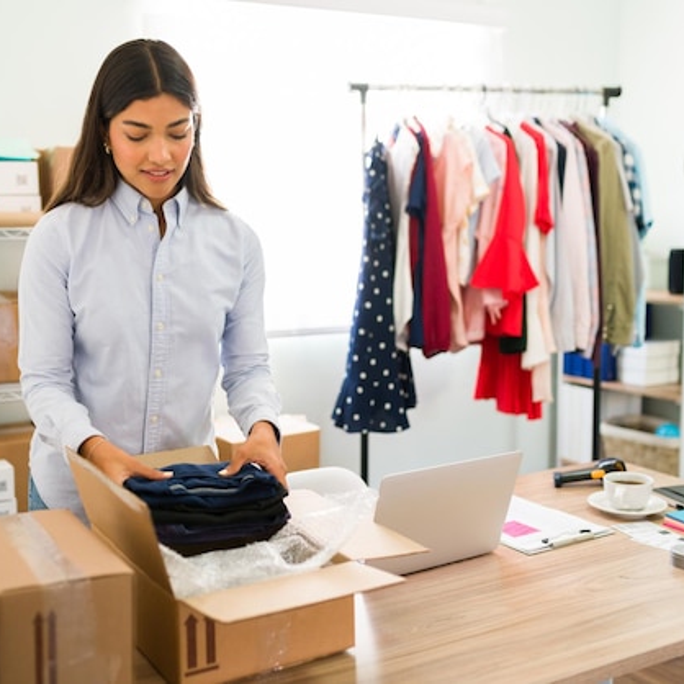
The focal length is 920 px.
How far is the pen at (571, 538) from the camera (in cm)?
175.8
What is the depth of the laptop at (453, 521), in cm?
159.6
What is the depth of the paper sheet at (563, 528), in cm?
182.6
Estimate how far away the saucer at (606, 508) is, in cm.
193.7
